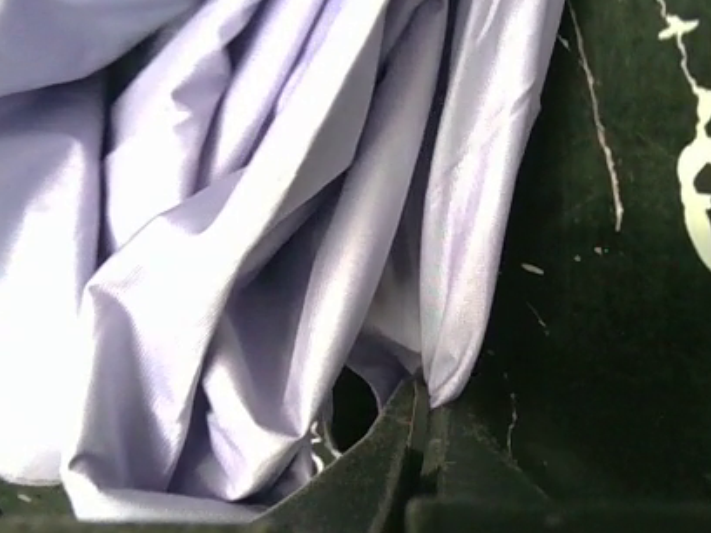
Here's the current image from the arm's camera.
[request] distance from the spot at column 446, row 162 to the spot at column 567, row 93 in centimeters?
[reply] 2.3 centimetres
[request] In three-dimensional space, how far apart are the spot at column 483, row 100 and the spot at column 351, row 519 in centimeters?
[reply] 7.1 centimetres
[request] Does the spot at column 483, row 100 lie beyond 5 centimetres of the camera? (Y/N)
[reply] Y
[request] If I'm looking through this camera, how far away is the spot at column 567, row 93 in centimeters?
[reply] 11.6 centimetres
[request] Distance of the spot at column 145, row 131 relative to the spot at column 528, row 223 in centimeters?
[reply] 7.7 centimetres
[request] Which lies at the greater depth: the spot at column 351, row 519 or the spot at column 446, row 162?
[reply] the spot at column 446, row 162
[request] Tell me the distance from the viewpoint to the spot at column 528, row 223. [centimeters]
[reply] 12.9 centimetres
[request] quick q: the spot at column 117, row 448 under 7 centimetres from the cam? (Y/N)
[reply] N
